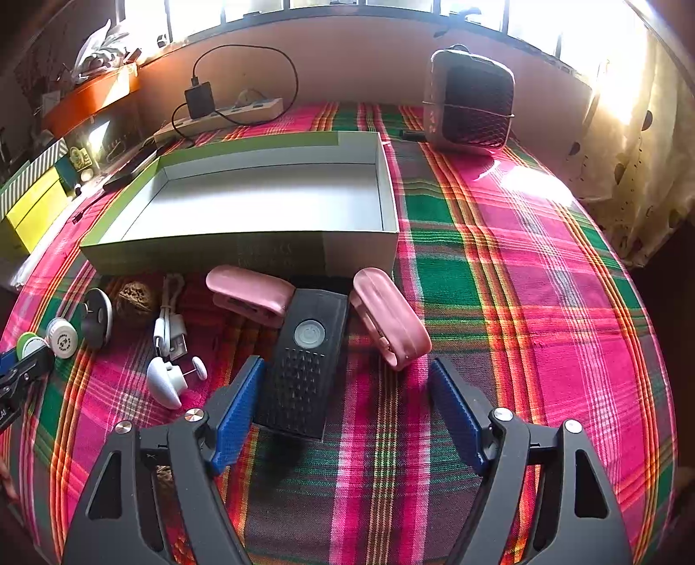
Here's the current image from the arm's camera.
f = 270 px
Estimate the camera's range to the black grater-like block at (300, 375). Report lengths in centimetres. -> 9.8 centimetres
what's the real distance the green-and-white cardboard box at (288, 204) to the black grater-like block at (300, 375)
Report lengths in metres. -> 0.145 metres
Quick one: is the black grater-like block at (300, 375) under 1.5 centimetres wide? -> No
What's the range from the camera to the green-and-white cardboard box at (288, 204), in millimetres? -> 200 millimetres
